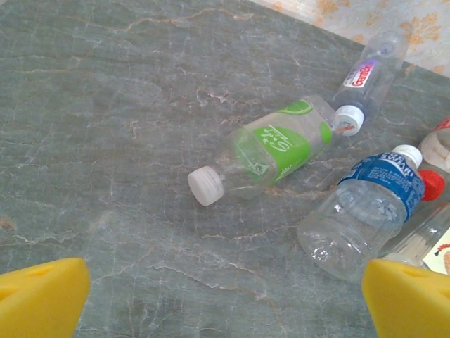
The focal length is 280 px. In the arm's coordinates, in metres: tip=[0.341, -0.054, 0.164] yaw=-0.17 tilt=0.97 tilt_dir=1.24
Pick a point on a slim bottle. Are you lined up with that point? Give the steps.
Slim bottle: at (344, 234)
Where the gripper would land if lowered straight down: (184, 300)
Gap right in the image ≈ 0.119 m
Gap up in the image ≈ 0.046 m
Image right, in the arm's axes = (cos(yaw), sin(yaw)) = (cos(-0.17), sin(-0.17)) = (0.986, -0.169)
Image up, in the arm's axes = (-sin(yaw), cos(yaw)) = (0.169, 0.986)
Move = gap right × image right + gap up × image up = 0.119 × (0.986, -0.169) + 0.046 × (0.169, 0.986) = (0.125, 0.025) m
New position = tip + move = (0.341, -0.054) + (0.125, 0.025) = (0.466, -0.029) m
Distance to move = √(0.125² + 0.025²) = 0.127 m
Lined up (within 0.02 m)? 0.127 ≥ 0.02, so no
